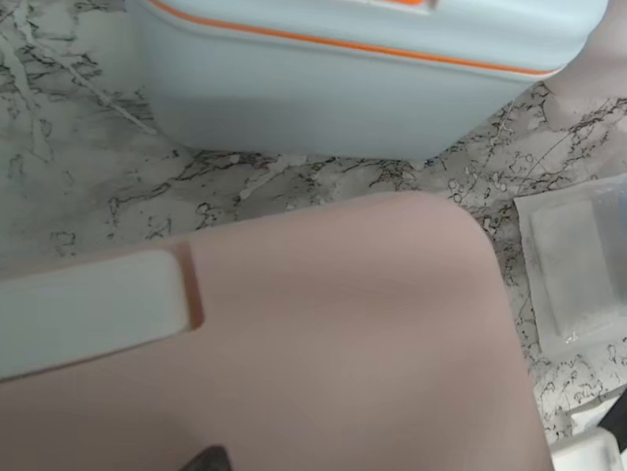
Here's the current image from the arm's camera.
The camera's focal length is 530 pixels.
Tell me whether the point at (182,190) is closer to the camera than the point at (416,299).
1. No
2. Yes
1
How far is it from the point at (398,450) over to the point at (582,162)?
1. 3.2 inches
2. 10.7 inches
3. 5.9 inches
2
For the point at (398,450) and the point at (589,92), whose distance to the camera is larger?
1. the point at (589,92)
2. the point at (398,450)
1
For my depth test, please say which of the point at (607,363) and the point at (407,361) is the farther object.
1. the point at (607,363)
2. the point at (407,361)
1
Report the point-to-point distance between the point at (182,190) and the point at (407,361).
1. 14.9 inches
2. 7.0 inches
2
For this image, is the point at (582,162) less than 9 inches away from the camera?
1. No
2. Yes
1
